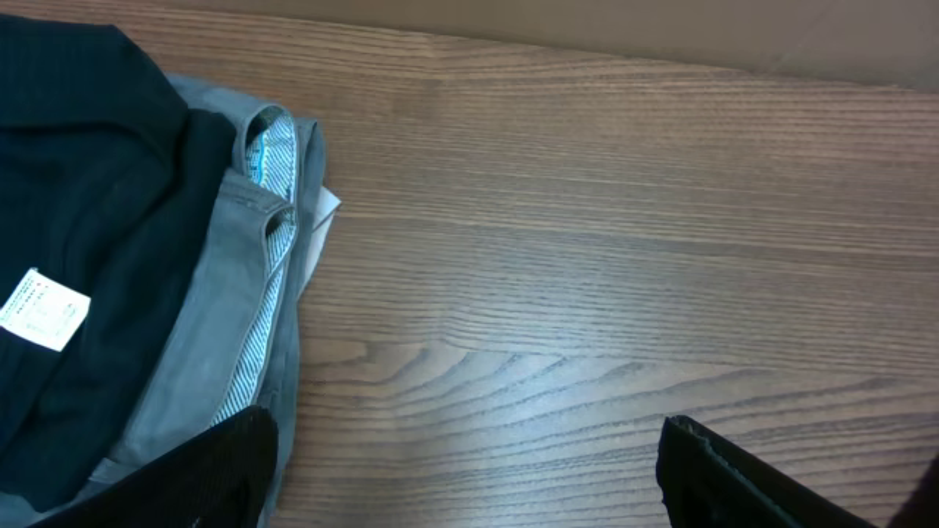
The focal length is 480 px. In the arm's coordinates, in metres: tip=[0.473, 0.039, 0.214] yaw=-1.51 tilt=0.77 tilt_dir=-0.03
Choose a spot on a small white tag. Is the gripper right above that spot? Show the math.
Small white tag: pixel (44, 313)
Where the gripper would land: (434, 423)
Gap right in the image ≈ -0.176 m
Gap up in the image ≈ 0.045 m
Image right, in the arm's axes = (cos(yaw), sin(yaw)) = (cos(-1.51), sin(-1.51)) = (0.061, -0.998)
Image up, in the arm's axes = (-sin(yaw), cos(yaw)) = (0.998, 0.061)
Move = gap right × image right + gap up × image up = -0.176 × (0.061, -0.998) + 0.045 × (0.998, 0.061) = (0.034, 0.178) m
New position = tip + move = (0.473, 0.039) + (0.034, 0.178) = (0.507, 0.217) m
Length of the move = √(0.034² + 0.178²) = 0.181 m
Lined up (within 0.02 m)? 0.181 ≥ 0.02, so no
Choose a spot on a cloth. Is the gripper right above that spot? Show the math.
Cloth: pixel (115, 156)
Where the gripper would land: (434, 423)
Gap right in the image ≈ -0.142 m
Gap up in the image ≈ 0.107 m
Image right, in the arm's axes = (cos(yaw), sin(yaw)) = (cos(-1.51), sin(-1.51)) = (0.061, -0.998)
Image up, in the arm's axes = (-sin(yaw), cos(yaw)) = (0.998, 0.061)
Move = gap right × image right + gap up × image up = -0.142 × (0.061, -0.998) + 0.107 × (0.998, 0.061) = (0.098, 0.148) m
New position = tip + move = (0.473, 0.039) + (0.098, 0.148) = (0.571, 0.187) m
Length of the move = √(0.098² + 0.148²) = 0.178 m
Lined up (within 0.02 m)? 0.178 ≥ 0.02, so no
